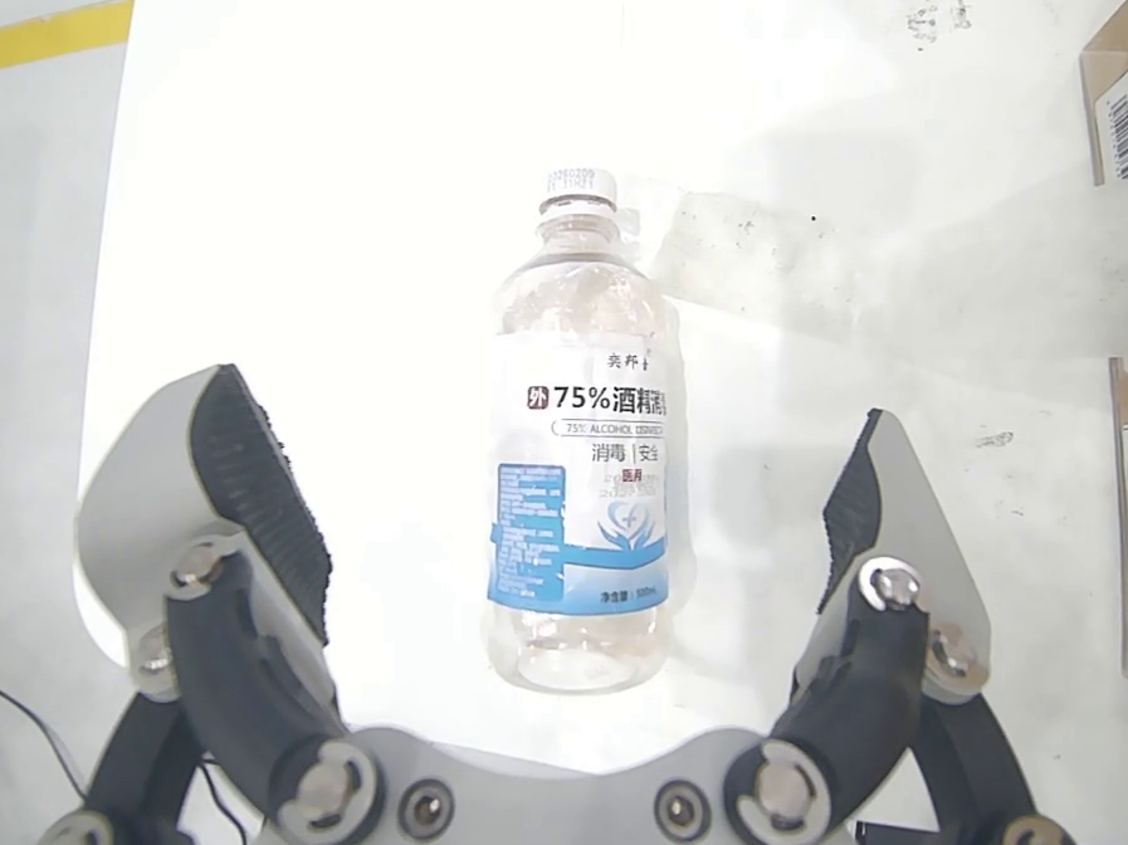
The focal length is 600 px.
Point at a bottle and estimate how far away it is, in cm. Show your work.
Pixel: (585, 462)
Edge pixels: (585, 170), (590, 694)
Span in the image = √((590 − 585)² + (694 − 170)²) = 524 px
True span ≈ 17.7 cm
Depth = focal length × true span ÷ span in the image = 600 × 17.7 ÷ 524 = 20.3 cm
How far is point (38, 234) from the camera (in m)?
1.11
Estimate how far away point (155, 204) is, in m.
0.31
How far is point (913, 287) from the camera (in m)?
0.23
